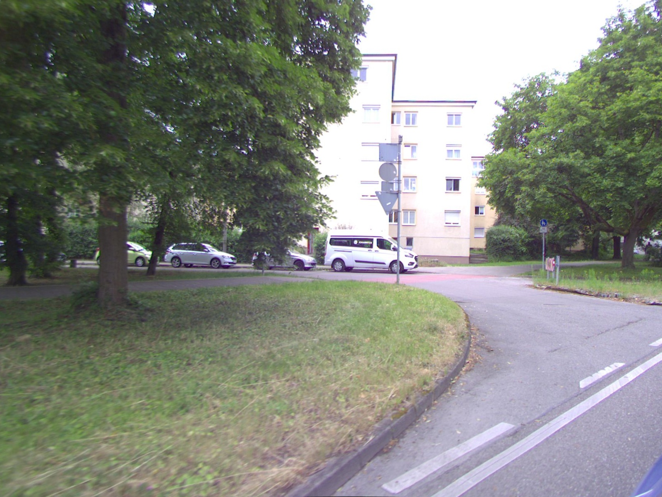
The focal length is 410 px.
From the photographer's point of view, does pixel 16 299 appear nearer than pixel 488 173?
Yes

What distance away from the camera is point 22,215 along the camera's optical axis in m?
13.8

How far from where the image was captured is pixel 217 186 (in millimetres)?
5717

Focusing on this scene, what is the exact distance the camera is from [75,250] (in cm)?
2979

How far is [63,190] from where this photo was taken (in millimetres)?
4833

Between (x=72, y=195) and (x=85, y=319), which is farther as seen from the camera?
(x=85, y=319)

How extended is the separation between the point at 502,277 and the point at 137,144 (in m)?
17.6

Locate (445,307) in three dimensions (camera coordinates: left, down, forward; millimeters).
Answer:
(-2377, 1181, 8409)

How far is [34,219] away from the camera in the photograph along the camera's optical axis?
46.2 feet

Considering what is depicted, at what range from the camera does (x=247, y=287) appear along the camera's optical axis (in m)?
11.6

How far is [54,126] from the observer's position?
4.53 meters

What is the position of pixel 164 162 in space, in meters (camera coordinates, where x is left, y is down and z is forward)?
(2.24, -1.11, 5.66)

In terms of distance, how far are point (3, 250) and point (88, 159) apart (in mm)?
11030

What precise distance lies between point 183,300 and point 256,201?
4.65 metres

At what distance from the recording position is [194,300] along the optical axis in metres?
9.63

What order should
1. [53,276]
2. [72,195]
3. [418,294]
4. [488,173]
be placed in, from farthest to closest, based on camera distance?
1. [488,173]
2. [53,276]
3. [418,294]
4. [72,195]

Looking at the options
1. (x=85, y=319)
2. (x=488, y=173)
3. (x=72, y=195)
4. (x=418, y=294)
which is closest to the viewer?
(x=72, y=195)

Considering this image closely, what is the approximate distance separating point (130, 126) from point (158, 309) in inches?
155

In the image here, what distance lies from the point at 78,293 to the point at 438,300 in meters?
7.34

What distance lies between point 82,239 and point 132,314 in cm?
2623

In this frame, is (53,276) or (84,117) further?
(53,276)

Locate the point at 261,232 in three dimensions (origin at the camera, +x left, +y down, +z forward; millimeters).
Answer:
(1021, -231, 6191)

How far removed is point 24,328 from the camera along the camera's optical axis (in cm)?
659
